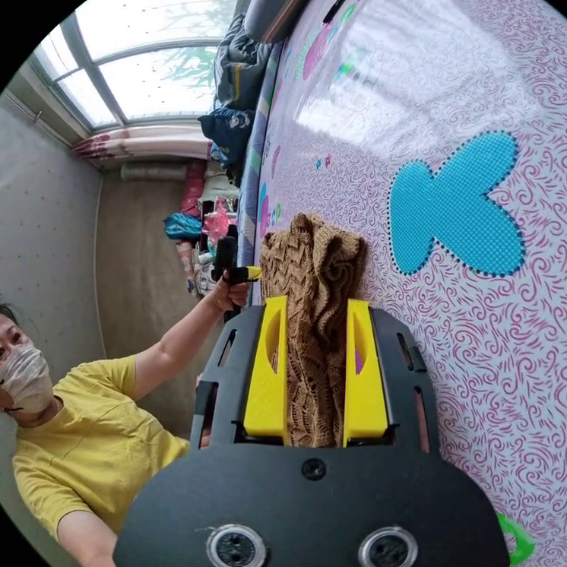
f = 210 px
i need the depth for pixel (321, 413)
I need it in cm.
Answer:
18.6
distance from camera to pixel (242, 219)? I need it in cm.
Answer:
92.0
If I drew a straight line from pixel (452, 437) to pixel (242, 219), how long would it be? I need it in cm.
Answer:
96.1
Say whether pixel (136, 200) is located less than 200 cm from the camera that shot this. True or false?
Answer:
false
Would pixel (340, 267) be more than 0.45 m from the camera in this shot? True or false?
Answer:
false
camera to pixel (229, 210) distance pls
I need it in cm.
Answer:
183.4
